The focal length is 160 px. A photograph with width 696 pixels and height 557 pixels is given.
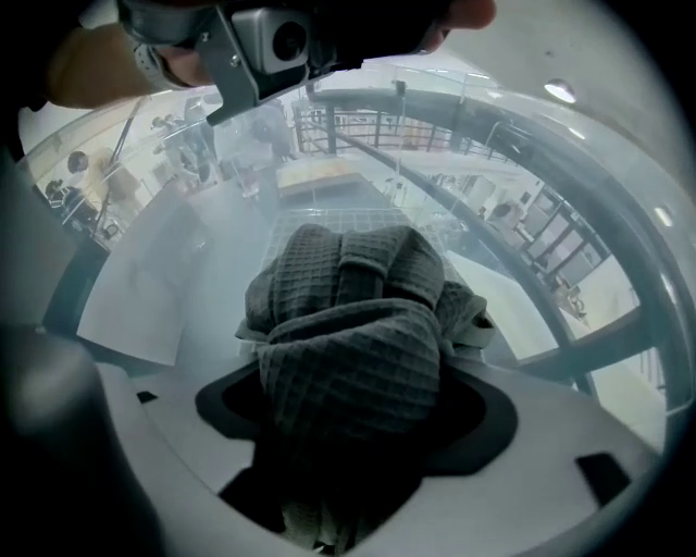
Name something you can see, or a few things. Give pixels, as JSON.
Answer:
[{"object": "bunched grey waffle-weave cloth", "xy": [353, 310]}]

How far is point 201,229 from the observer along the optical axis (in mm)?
361
